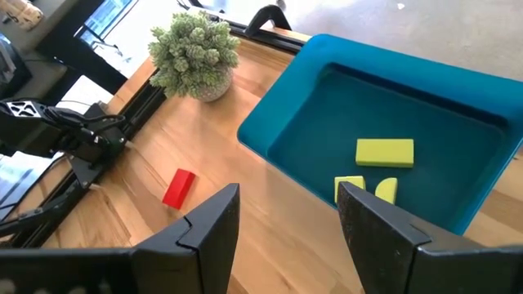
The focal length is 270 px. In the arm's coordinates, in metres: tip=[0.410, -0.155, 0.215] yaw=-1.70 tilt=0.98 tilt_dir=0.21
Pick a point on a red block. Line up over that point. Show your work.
Red block: pixel (178, 187)
Spot straight below the gripper: (368, 262)
Error right in the picture ≈ -0.258 m
Error up in the picture ≈ 0.121 m
Picture right, in the arm's axes = (cos(yaw), sin(yaw)) = (cos(-1.70), sin(-1.70)) = (-0.129, -0.992)
Picture up, in the arm's axes = (-sin(yaw), cos(yaw)) = (0.992, -0.129)
Move = error right × picture right + error up × picture up = -0.258 × (-0.129, -0.992) + 0.121 × (0.992, -0.129) = (0.153, 0.240) m
Goal = tip + move = (0.410, -0.155) + (0.153, 0.240) = (0.563, 0.085) m
Length of the move = √(0.153² + 0.240²) = 0.285 m
Lined up before moving (within 0.02 m)? 0.285 ≥ 0.02, so no
